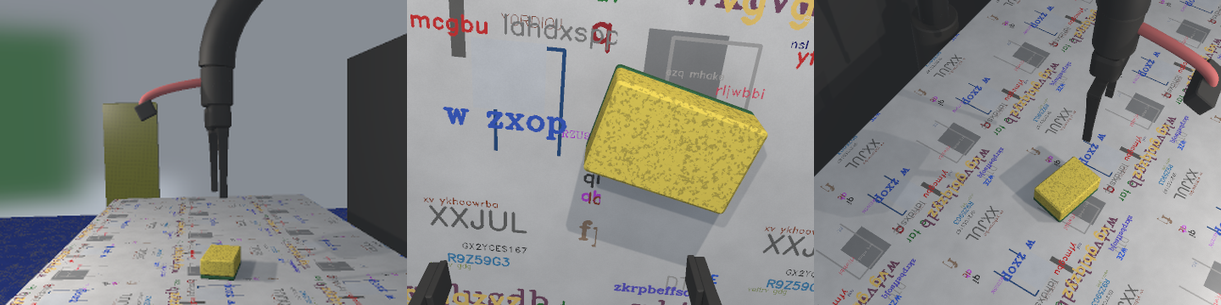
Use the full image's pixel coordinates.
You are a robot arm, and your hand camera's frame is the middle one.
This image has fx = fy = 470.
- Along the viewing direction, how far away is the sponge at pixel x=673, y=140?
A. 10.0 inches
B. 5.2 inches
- A. 10.0 inches
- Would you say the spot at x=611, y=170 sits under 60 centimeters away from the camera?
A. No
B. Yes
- B. Yes
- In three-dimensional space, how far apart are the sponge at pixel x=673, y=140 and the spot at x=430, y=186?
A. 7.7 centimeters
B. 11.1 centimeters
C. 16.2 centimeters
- C. 16.2 centimeters
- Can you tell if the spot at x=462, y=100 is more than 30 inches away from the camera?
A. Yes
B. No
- B. No
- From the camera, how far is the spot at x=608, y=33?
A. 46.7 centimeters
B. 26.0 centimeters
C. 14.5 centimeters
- B. 26.0 centimeters
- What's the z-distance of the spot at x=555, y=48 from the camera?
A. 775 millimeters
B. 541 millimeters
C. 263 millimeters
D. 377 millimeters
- C. 263 millimeters
